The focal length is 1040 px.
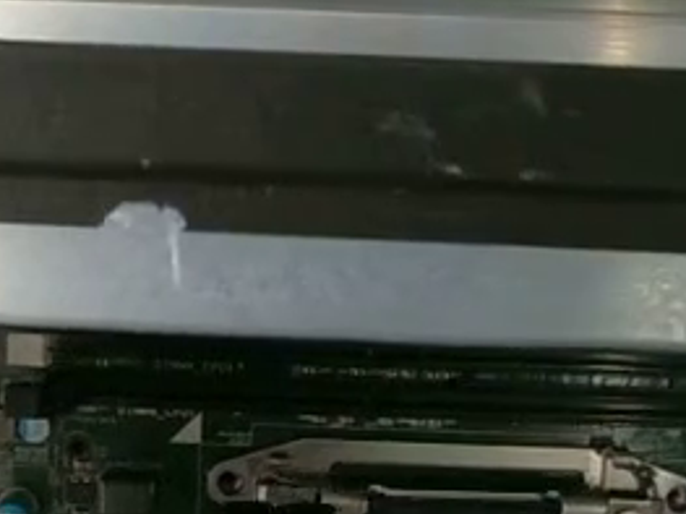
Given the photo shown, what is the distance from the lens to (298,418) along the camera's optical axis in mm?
220

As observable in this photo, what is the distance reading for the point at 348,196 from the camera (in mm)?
68

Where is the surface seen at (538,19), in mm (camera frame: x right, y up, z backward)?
(47, 57, -252)

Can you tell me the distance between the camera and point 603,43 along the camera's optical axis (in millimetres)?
254

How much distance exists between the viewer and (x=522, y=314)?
2.77 inches

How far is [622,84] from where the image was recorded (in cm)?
6.9

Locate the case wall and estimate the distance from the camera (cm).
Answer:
[215, 113], 6.5 cm

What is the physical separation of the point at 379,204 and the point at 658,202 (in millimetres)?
18

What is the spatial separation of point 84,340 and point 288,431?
0.152ft

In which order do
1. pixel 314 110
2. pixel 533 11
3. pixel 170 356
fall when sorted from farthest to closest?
pixel 533 11
pixel 170 356
pixel 314 110

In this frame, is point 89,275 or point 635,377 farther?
point 635,377

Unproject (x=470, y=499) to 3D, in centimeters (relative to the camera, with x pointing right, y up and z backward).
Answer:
(2.5, -4.9, -22.3)

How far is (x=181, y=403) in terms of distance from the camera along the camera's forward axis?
21.7cm

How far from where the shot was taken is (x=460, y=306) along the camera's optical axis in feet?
0.229

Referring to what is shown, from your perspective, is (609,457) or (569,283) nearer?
(569,283)

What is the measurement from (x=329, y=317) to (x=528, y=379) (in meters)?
0.162

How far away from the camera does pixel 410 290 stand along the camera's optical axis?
0.069 metres

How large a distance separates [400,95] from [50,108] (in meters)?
0.022
